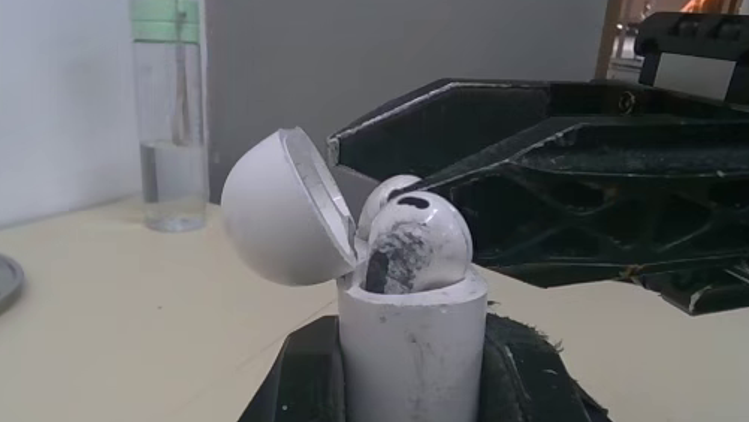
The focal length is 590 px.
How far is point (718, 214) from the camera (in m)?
0.094
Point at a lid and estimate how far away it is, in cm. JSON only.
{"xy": [165, 20], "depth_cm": 60.5}
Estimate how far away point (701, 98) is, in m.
0.109
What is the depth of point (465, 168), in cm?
8.6
